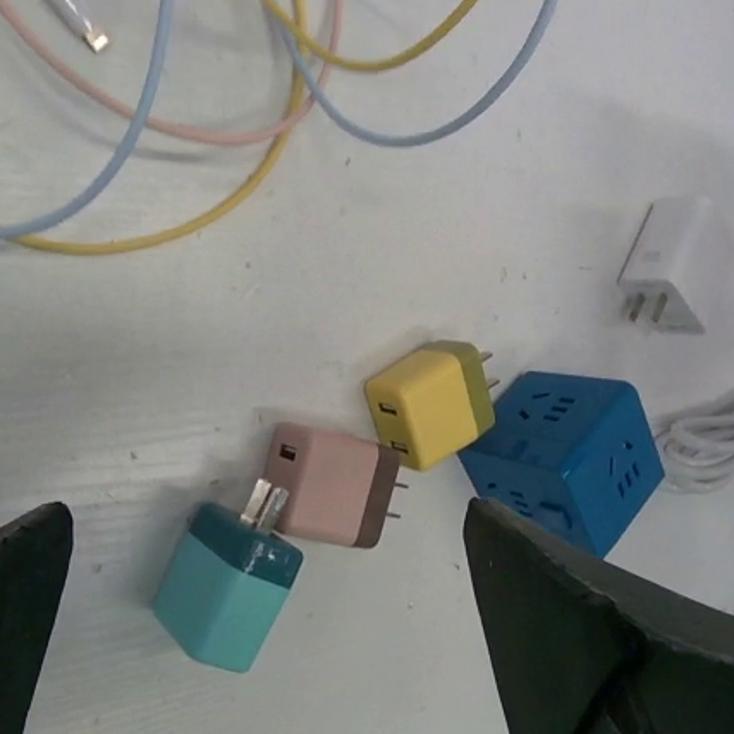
**Could you tell me the width of the yellow plug?**
about 51 mm

**What is the depth value of the yellow plug?**
about 267 mm

